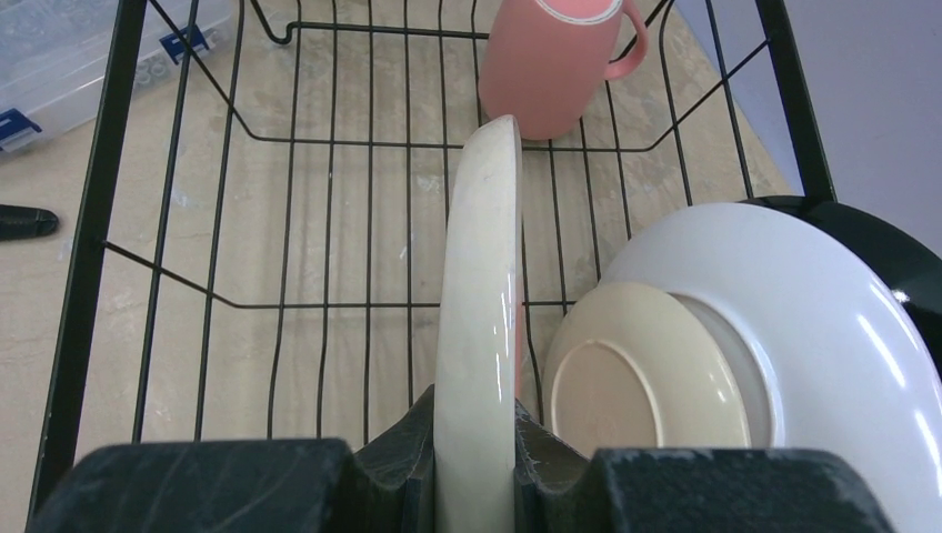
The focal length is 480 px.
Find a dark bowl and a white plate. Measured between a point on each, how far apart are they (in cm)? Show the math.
Dark bowl: pixel (894, 254), depth ≈ 18.3 cm
White plate: pixel (767, 274), depth ≈ 19.9 cm
Gap in the image plane ≈ 4.1 cm
Depth gap = 19.9 - 18.3 = 1.6 cm
Distance = sqrt(gap in the image plane^2 + depth gap^2) = sqrt(4.1^2 + 1.6^2) = 4.4 cm
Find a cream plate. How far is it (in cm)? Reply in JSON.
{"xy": [639, 380], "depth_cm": 22.0}
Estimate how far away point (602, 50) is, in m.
0.28
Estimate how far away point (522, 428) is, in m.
0.10
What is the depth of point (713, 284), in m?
0.21
